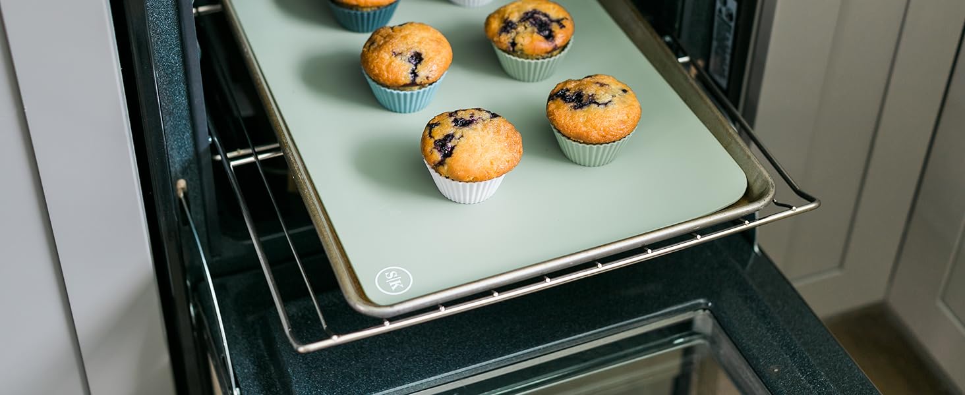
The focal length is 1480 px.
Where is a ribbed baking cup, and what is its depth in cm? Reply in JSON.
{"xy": [403, 95], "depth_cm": 122.6}
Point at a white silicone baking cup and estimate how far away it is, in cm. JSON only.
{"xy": [464, 188], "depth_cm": 116.1}
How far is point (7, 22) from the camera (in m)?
1.051
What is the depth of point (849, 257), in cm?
167.5
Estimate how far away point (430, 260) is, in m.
1.129
